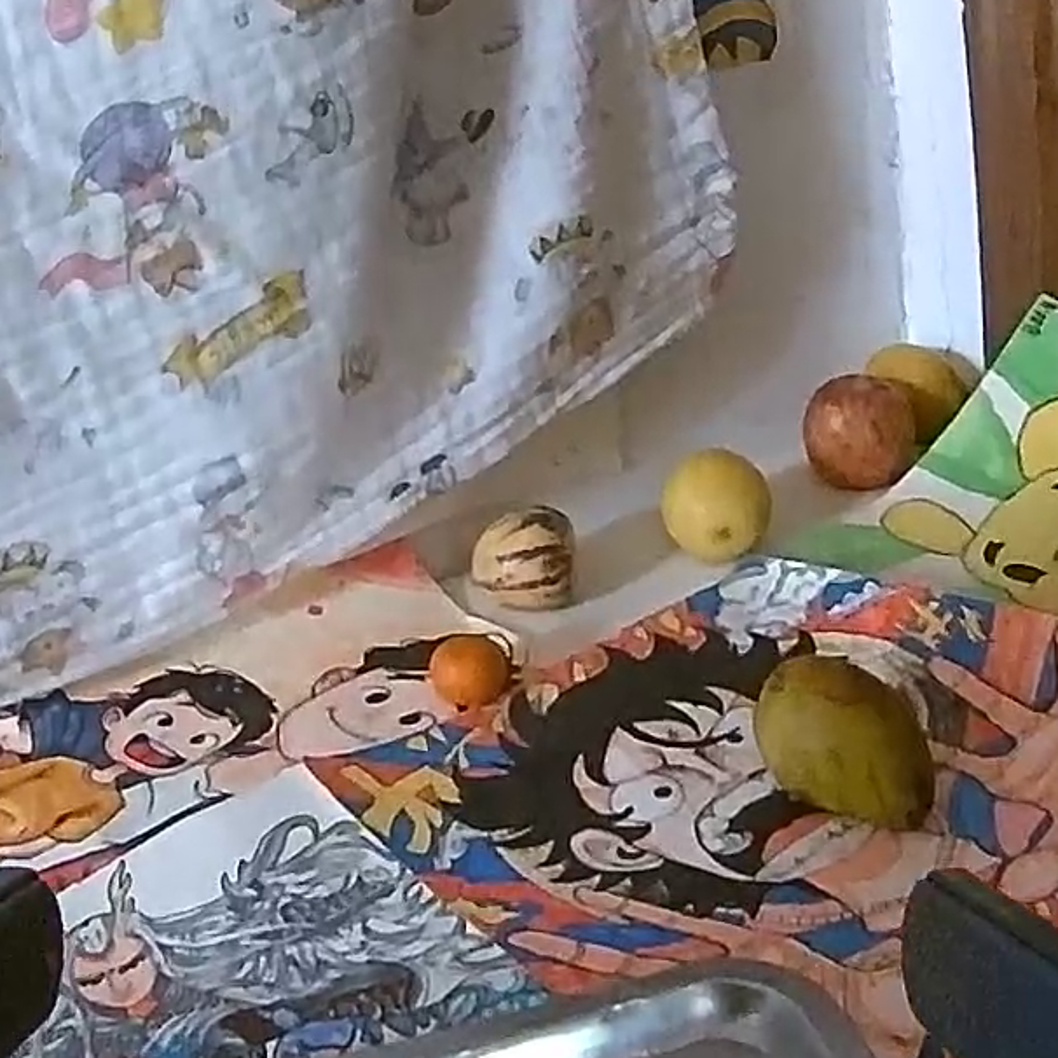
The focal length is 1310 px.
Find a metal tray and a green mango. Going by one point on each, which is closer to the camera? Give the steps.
Metal tray: pixel (643, 1041), depth ~ 37.0 cm
Green mango: pixel (844, 744), depth ~ 44.3 cm
Depths: 37.0 < 44.3
Answer: metal tray
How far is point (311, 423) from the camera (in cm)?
60.1
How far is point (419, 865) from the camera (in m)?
0.469
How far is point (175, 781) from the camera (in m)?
0.554
